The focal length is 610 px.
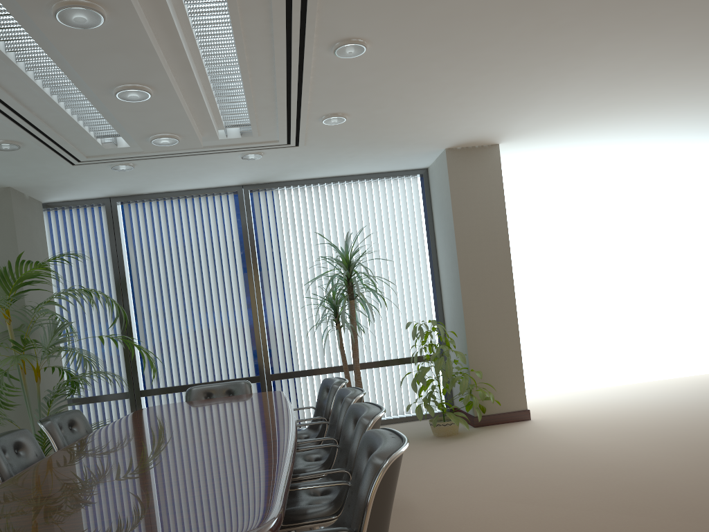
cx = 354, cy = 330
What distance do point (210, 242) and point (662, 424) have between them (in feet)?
17.2

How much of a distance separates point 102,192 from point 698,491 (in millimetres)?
6301

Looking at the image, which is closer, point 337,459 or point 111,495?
point 111,495

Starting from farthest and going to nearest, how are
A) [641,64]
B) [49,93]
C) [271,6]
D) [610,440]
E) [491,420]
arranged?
[491,420]
[610,440]
[641,64]
[49,93]
[271,6]

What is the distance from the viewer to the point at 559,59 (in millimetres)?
4418

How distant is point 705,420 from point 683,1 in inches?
148

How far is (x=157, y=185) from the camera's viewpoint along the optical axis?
6.74 metres

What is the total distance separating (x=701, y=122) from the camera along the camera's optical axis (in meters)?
6.75

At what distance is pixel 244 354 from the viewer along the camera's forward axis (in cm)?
732

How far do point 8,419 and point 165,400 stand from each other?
2.34m

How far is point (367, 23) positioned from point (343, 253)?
3.32m

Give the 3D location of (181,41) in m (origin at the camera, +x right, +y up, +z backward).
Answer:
(-0.93, 1.56, -3.28)

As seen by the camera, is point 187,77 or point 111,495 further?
point 187,77

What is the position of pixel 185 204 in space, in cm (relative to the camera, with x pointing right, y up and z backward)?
(-201, 151, -728)

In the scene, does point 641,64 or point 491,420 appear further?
point 491,420

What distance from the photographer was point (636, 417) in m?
6.26

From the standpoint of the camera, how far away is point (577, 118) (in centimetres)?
602

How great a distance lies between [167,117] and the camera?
4163 mm

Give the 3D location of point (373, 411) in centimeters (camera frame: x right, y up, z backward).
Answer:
(10, -43, -325)

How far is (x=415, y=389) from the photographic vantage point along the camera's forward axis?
20.8 ft

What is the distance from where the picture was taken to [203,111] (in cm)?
436

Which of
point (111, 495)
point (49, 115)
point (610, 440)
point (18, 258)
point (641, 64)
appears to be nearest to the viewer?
point (111, 495)

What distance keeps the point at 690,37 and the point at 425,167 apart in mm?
3451
